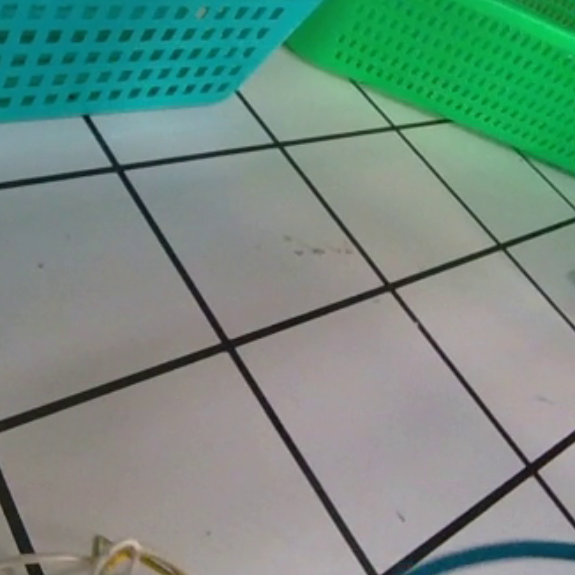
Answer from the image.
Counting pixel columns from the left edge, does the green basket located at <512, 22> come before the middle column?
No
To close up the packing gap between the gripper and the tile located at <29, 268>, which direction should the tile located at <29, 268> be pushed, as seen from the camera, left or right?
Right
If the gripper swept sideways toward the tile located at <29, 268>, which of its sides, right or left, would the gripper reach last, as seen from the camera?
Left
